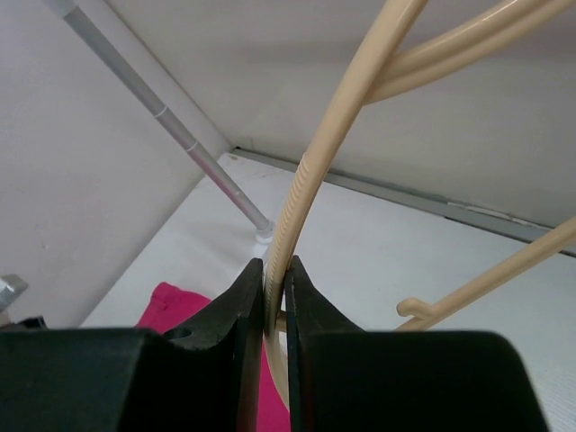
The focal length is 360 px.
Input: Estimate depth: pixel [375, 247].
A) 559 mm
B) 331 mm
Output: A)
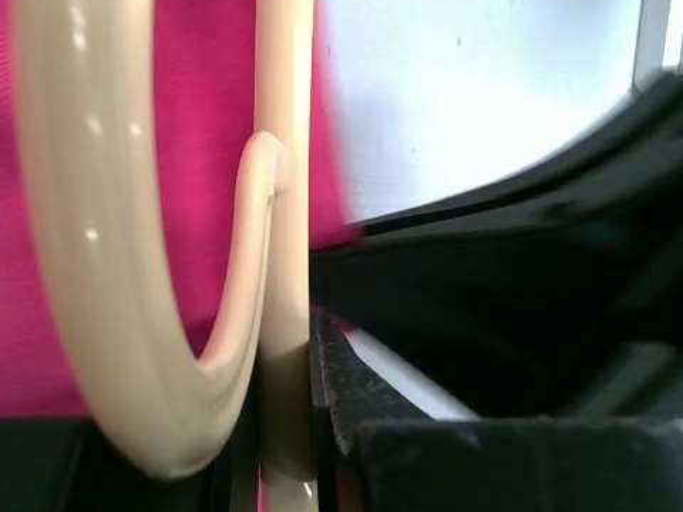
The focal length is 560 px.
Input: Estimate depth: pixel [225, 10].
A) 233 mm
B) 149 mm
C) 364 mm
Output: B)
